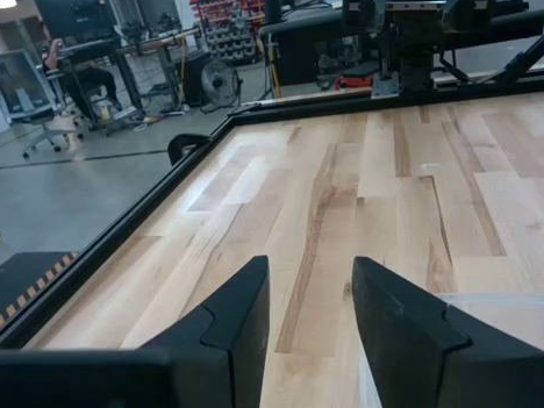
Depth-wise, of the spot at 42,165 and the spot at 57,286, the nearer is the spot at 57,286.
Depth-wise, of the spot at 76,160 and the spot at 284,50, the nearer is the spot at 284,50.
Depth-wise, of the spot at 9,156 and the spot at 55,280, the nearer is the spot at 55,280.
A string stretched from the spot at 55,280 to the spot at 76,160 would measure 311.6 cm.
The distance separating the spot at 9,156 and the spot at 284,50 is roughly 350.8 cm.
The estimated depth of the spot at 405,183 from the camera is 43.2 cm.
